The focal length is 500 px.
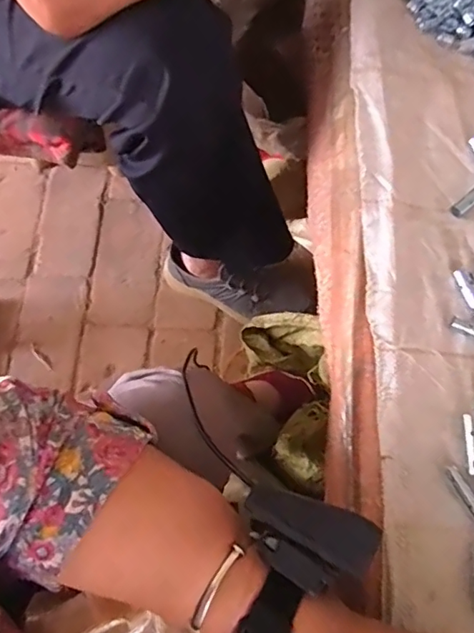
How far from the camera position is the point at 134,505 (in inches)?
10.43

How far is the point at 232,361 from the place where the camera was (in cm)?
86.4

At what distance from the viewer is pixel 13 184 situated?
0.964 meters

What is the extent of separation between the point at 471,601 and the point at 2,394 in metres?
0.298

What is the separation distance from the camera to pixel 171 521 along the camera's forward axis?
10.35 inches

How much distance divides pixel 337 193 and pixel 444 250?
0.101m

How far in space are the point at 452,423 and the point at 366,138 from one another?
0.225 metres

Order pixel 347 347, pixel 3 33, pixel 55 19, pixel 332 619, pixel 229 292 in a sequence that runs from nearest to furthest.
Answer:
pixel 332 619 < pixel 347 347 < pixel 55 19 < pixel 3 33 < pixel 229 292

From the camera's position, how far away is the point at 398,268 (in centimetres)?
35.8

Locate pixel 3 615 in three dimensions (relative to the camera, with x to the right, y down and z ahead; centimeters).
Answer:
(-13.2, 17.0, 28.7)

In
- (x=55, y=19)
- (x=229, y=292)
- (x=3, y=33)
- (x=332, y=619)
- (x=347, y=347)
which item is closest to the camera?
(x=332, y=619)

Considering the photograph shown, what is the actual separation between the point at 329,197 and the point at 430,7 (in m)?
0.182

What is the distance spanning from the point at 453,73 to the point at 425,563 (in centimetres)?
38.2

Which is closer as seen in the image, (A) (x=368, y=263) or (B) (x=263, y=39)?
(A) (x=368, y=263)

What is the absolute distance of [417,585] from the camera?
0.295m

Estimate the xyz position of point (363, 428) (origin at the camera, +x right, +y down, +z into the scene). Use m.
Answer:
(0.085, 0.075, 0.328)

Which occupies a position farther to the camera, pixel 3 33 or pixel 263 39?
pixel 263 39

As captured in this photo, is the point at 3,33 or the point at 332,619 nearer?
the point at 332,619

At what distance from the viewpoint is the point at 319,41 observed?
48.2 cm

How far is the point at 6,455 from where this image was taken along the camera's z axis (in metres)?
0.251

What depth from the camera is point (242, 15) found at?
728 mm

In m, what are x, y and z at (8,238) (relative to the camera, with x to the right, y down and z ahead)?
(-0.408, -0.139, 0.927)

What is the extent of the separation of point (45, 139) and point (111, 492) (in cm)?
58.8
